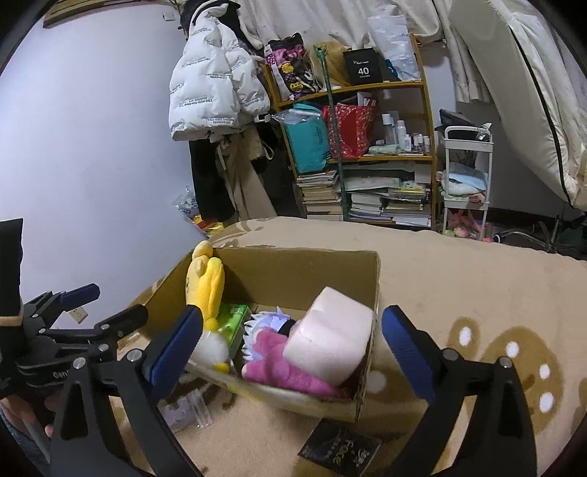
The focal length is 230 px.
[request] Where along the depth axis is the spot at 172,312, counting from the camera (cm)? Round it. Answer in a sentence.
[reply] Relative to the camera, the spot at 172,312 sits at a depth of 26 cm.
[request] If you measured from the camera, would the spot at 313,181 or the spot at 317,54 be closer? Answer in a sentence.
[reply] Measured from the camera, the closer of the spot at 313,181 and the spot at 317,54 is the spot at 317,54.
[request] distance camera the spot at 433,102
I need it in cm. Round it. Answer in a sentence.
[reply] In camera coordinates, the spot at 433,102 has a depth of 80 cm.
[request] Could you estimate how far the spot at 143,237 is from the camera (cm)? Round it. Answer in a sentence.
[reply] The camera sees the spot at 143,237 at a depth of 106 cm.
[request] What is the distance between the camera and the spot at 197,191 (cm)? Round it. Answer in a sentence.
[reply] The range from the camera to the spot at 197,191 is 108 cm.
